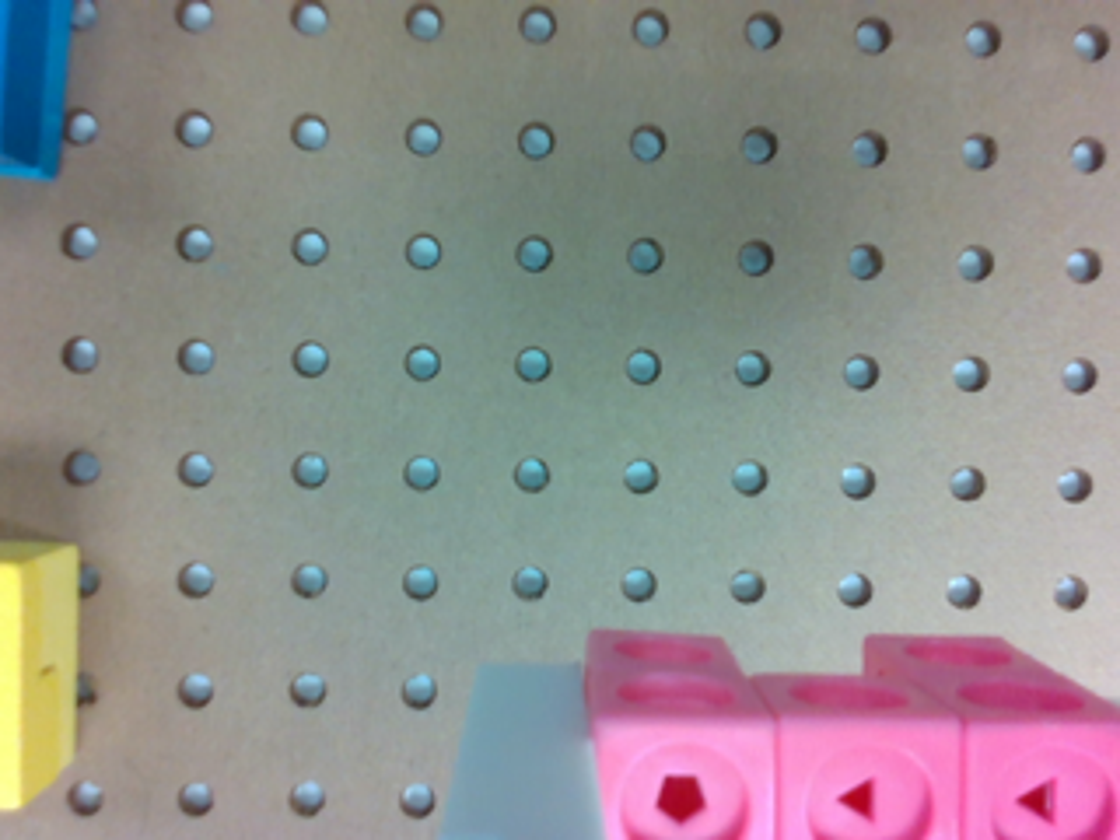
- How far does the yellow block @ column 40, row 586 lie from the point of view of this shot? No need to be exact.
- It's 0.23 metres away.
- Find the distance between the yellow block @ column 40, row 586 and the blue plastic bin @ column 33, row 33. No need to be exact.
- I'd say 0.11 metres.
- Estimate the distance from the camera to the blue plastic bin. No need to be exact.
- Roughly 0.22 metres.
